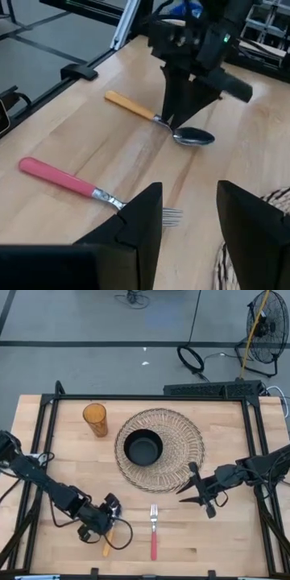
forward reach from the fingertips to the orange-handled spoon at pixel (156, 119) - 0.29 m
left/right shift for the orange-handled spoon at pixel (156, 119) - Left by 0.02 m
